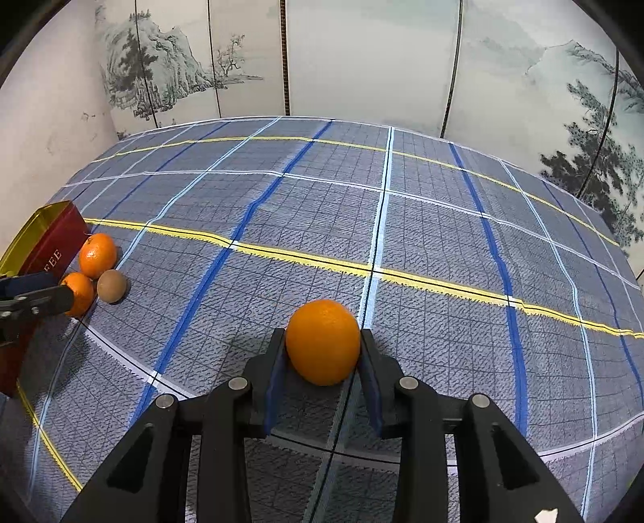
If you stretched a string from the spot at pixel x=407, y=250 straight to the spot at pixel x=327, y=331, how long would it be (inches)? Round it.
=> 4 inches
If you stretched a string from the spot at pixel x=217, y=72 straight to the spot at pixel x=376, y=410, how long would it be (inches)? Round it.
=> 48 inches
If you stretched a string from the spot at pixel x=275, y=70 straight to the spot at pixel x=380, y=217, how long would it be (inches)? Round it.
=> 30 inches
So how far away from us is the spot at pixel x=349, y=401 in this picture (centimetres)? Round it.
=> 11 centimetres
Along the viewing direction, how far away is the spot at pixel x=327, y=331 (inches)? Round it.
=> 4 inches
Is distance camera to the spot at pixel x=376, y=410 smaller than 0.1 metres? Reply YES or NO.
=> YES
